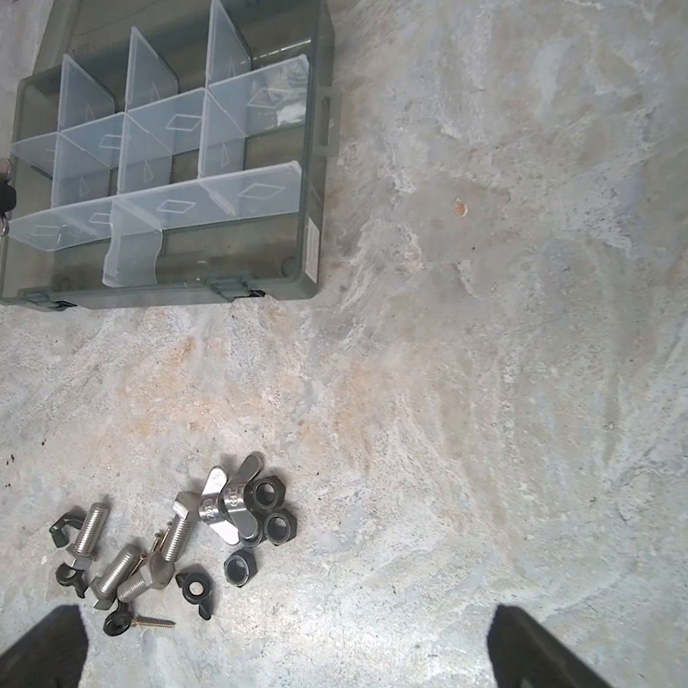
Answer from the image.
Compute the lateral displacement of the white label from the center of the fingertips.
Right 2.0 cm

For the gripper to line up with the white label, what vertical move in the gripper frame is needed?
Up 5.2 cm

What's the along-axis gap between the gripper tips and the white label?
Approx. 22.5 cm

